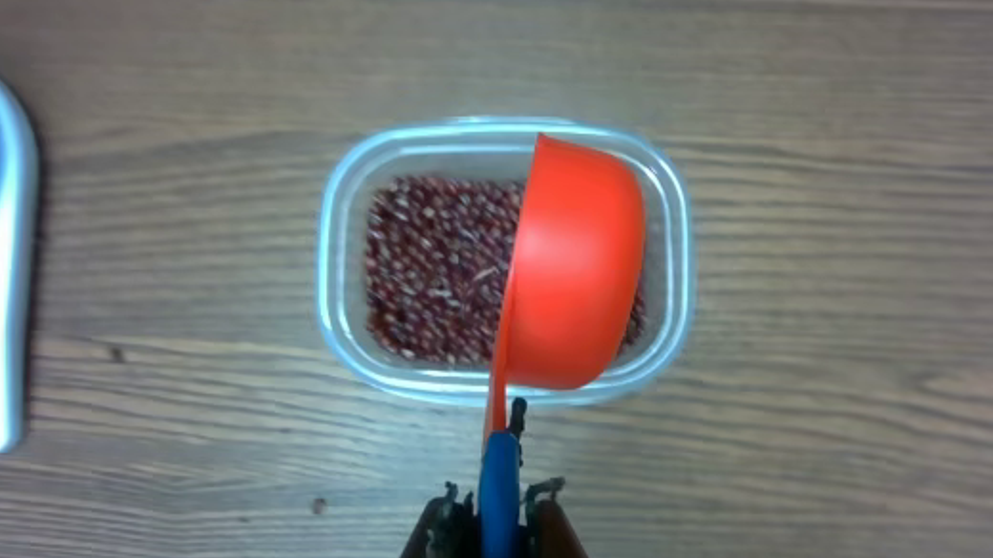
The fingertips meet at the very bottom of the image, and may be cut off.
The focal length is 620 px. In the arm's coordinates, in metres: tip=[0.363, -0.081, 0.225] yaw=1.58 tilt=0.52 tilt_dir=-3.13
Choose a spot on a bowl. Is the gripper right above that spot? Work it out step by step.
Bowl: at (478, 146)
Going straight down, the gripper lands at: (512, 532)
Error right in the image ≈ -0.018 m
Error up in the image ≈ 0.121 m
Image right, in the arm's axes = (cos(yaw), sin(yaw)) = (cos(1.58), sin(1.58)) = (-0.009, 1.000)
Image up, in the arm's axes = (-sin(yaw), cos(yaw)) = (-1.000, -0.009)
Move = error right * image right + error up * image up = -0.018 * (-0.009, 1.000) + 0.121 * (-1.000, -0.009) = (-0.121, -0.019) m
Goal = tip + move = (0.363, -0.081) + (-0.121, -0.019) = (0.242, -0.100) m
Length of the move = sqrt((-0.121)^2 + (-0.019)^2) = 0.122 m
Lined up (within 0.02 m)? 0.122 >= 0.02, so no
